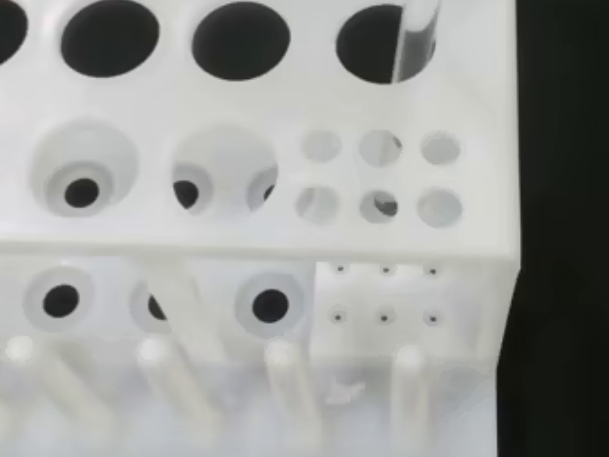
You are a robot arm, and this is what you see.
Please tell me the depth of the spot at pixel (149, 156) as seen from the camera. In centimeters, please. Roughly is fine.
Looks like 23 centimeters.
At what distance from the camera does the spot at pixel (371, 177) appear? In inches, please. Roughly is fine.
Maybe 9 inches.
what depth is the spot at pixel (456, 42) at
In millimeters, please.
The spot at pixel (456, 42) sits about 234 millimeters away.
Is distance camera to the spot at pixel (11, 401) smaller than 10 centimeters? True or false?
False.
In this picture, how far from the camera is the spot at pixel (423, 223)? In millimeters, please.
218 millimeters from the camera.
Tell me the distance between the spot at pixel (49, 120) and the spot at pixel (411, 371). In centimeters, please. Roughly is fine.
Estimated: 9 centimeters.
